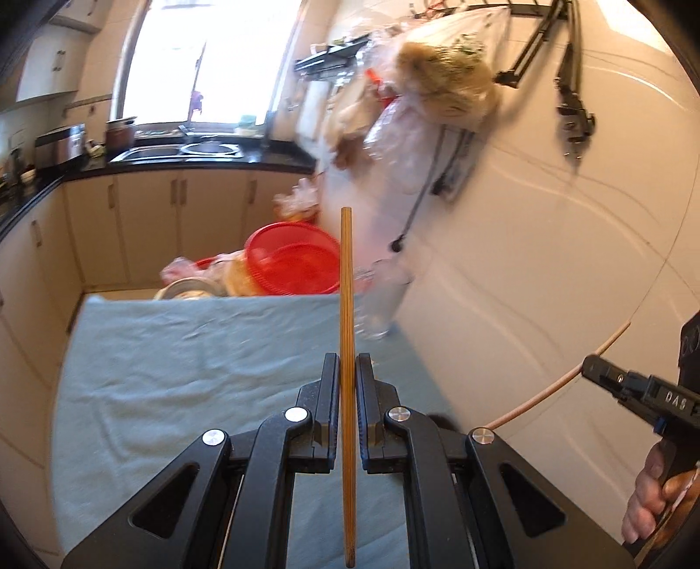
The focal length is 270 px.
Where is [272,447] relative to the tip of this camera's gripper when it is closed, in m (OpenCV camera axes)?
(-0.021, 0.008, -0.067)

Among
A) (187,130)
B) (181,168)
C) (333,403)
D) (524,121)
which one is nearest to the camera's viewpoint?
(333,403)

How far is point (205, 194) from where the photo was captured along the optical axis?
116.1cm

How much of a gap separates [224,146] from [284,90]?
54.4 centimetres

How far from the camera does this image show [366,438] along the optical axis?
0.240 ft

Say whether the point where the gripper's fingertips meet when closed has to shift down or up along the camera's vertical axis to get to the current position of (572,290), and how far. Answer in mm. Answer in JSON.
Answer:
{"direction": "up", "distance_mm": 37}

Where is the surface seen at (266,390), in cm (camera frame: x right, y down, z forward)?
(-12.8, 15.5, 39.2)

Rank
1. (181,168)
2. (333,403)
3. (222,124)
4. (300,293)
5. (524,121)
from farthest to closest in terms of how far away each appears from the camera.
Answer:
(222,124) → (181,168) → (300,293) → (524,121) → (333,403)

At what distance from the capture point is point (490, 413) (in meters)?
0.496

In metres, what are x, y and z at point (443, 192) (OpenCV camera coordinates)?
(0.234, -0.240, 0.591)

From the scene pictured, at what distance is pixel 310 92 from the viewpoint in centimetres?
127.5

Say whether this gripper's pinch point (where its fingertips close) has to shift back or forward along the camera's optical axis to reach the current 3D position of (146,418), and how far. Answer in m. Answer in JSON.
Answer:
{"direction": "forward", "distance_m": 0.143}

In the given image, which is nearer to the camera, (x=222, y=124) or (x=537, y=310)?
(x=537, y=310)

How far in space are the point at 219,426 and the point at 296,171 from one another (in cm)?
127.8

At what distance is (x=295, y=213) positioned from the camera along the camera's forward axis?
1.193 metres

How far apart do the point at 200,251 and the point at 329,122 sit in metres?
0.976

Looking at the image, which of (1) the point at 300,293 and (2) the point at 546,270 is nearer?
(2) the point at 546,270

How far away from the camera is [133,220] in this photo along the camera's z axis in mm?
1036

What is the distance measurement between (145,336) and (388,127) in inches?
27.18

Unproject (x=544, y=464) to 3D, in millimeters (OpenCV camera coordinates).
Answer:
(405, 355, 351)

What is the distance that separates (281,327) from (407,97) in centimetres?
55.3

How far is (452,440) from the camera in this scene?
0.069 metres

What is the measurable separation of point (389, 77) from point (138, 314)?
706mm

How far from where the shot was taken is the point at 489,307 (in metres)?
0.513

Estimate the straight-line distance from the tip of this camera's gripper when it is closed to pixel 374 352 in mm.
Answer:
411

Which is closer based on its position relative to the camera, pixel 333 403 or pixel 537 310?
pixel 333 403

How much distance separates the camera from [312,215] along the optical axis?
126.6 centimetres
